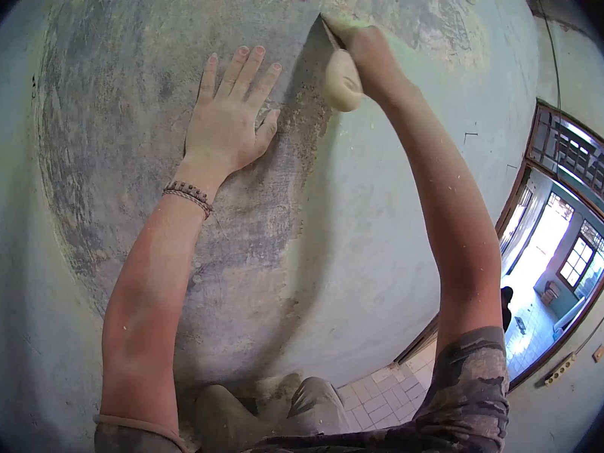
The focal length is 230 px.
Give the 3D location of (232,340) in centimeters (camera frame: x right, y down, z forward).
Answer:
(-17.3, 28.6, 51.6)

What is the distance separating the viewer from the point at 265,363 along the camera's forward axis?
0.668 m

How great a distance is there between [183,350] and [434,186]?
0.611m

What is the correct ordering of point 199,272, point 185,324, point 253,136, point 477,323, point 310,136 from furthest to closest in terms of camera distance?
1. point 185,324
2. point 199,272
3. point 310,136
4. point 253,136
5. point 477,323

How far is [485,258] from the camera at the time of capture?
165 millimetres

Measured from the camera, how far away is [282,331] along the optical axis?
1.896ft

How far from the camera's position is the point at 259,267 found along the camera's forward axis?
41.5cm

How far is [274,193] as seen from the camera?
34.7cm

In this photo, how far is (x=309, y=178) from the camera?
358 millimetres

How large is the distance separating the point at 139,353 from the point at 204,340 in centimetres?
38.6

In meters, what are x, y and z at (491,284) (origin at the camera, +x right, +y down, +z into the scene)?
(0.181, 0.054, 0.160)

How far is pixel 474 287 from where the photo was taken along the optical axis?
168mm

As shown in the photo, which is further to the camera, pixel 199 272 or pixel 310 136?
pixel 199 272

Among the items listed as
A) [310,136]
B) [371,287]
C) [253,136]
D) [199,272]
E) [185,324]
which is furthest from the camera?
[371,287]

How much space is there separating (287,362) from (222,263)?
1.874 ft

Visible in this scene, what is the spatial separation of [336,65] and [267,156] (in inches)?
6.89

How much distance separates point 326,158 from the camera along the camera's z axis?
0.349m

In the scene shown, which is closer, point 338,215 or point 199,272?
point 199,272

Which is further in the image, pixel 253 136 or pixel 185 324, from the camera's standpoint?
pixel 185 324

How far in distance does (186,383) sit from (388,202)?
2.662ft

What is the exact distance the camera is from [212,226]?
1.086 feet

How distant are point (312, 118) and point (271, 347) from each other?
0.602 metres

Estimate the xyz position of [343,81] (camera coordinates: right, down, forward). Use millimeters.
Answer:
(32, -110, 149)
